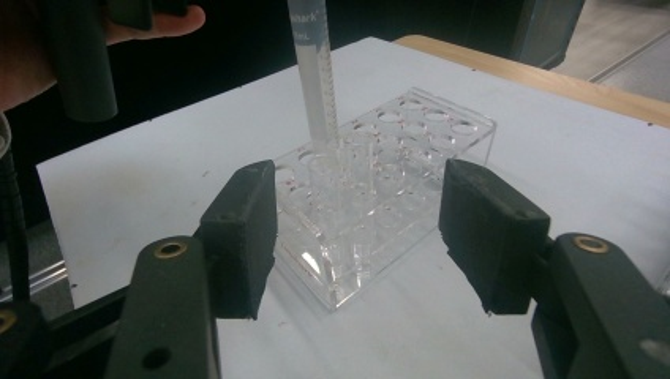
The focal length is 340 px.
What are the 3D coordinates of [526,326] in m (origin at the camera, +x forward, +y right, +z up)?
(0.203, 0.115, -0.082)

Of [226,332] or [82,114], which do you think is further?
[226,332]

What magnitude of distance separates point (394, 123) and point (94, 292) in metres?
0.25

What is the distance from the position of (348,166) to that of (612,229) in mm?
202

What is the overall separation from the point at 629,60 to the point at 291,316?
2572 millimetres

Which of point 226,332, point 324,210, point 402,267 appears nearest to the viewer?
point 324,210

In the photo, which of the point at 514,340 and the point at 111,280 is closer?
the point at 514,340

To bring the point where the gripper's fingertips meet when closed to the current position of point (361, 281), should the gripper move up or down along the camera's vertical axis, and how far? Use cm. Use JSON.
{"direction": "down", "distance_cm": 5.5}

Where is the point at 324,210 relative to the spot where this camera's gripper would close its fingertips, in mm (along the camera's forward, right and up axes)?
(76, -14, -5)

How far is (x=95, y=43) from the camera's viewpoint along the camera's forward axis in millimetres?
181

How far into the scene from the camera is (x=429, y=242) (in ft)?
0.83

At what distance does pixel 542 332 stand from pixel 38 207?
1.41 meters

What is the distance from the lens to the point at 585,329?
55 millimetres

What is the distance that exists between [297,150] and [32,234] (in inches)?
57.28

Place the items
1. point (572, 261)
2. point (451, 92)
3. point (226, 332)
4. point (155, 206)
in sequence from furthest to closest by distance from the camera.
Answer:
point (451, 92)
point (155, 206)
point (226, 332)
point (572, 261)

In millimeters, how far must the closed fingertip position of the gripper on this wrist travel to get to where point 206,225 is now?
54

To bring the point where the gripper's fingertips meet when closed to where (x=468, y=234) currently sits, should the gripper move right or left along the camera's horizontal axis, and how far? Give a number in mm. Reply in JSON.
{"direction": "right", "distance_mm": 26}

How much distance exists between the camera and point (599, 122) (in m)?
0.35

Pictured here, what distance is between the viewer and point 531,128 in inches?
13.75

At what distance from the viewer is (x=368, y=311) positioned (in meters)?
0.22

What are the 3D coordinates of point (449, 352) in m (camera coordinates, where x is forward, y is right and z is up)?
(0.196, 0.066, -0.094)

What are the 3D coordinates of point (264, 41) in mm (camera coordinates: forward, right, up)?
(939, -192, 405)

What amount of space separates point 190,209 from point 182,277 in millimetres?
260

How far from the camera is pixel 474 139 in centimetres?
22.8

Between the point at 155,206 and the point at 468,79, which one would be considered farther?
the point at 468,79

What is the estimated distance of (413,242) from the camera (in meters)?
0.25

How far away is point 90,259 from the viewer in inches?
10.55
